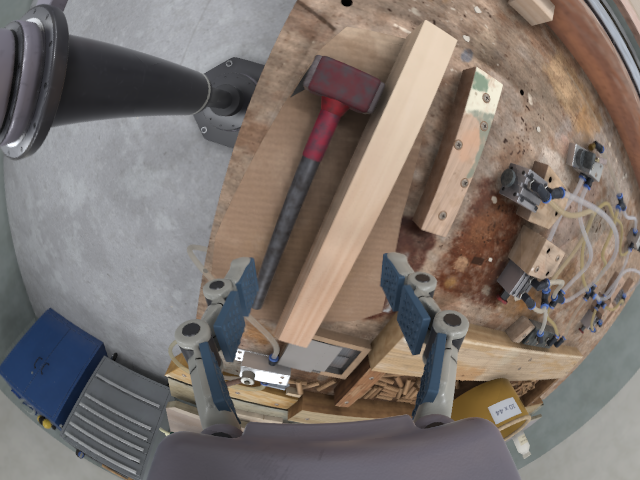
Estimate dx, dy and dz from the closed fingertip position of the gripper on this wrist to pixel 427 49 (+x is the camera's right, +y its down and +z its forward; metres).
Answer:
(0.093, -0.188, 0.027)

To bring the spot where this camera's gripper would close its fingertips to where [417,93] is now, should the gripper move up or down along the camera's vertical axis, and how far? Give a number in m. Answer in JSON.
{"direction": "up", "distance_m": 0.148}

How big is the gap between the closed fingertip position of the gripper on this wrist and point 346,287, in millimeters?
197

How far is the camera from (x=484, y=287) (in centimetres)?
34.7

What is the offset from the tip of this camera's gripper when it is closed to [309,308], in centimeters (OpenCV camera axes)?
(-1.1, 4.8, 12.4)

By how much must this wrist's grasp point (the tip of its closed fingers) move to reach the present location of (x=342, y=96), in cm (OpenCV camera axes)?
(2.0, -14.8, 6.0)

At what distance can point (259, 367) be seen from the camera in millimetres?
363

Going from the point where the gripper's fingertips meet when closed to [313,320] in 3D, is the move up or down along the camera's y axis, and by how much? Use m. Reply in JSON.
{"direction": "down", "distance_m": 0.064}

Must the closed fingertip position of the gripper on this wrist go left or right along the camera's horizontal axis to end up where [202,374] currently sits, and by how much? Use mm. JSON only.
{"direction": "left", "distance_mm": 37}

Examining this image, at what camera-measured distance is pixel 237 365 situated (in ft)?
1.333

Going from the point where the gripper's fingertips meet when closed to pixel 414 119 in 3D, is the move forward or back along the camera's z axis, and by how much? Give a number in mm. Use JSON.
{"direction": "forward", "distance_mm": 53}

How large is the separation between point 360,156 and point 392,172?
31 millimetres

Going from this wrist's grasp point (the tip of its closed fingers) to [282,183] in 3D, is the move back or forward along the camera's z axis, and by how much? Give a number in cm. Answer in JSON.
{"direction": "forward", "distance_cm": 12.9}

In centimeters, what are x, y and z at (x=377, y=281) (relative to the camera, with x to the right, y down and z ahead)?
(7.5, 5.4, 32.6)

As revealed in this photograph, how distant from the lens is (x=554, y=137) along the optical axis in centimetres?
24.0

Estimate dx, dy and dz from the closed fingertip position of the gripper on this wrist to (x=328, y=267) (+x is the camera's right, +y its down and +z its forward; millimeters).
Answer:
(8, 2, 105)

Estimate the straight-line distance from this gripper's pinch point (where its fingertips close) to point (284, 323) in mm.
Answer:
163

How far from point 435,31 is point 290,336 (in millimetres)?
346

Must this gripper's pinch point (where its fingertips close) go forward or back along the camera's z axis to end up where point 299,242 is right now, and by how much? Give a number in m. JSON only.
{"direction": "forward", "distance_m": 0.160}
